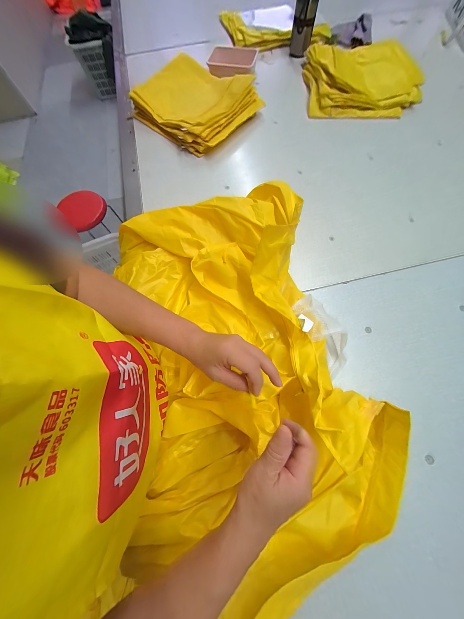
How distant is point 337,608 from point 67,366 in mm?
512

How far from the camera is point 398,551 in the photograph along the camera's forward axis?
320mm

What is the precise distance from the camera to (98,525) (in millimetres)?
165

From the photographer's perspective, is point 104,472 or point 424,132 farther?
point 424,132

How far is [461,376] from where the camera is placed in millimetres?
396

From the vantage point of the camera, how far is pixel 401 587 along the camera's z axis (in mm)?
304

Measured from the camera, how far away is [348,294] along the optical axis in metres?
0.473

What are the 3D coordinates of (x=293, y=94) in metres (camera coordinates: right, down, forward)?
(0.227, -0.795, 0.745)

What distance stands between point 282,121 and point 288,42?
539 millimetres

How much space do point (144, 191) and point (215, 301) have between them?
1.460 ft

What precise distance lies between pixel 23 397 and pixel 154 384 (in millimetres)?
175

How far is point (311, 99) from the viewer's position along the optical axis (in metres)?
0.669

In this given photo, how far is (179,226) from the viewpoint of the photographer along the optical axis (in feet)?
1.581

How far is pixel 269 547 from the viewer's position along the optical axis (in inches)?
12.85

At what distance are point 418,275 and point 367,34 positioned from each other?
1.119 m

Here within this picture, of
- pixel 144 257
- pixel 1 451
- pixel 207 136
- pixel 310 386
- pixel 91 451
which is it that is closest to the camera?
pixel 1 451

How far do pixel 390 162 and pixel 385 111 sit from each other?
0.810 feet

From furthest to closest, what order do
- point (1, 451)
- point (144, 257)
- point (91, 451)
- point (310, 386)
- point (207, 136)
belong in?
point (207, 136), point (144, 257), point (310, 386), point (91, 451), point (1, 451)

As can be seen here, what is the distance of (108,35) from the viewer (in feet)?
4.991

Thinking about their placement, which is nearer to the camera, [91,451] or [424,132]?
[91,451]

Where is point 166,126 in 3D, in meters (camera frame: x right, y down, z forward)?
(-0.208, -0.580, 0.638)

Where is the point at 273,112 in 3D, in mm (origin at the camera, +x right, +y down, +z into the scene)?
(142, -670, 686)

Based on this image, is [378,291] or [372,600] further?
[378,291]
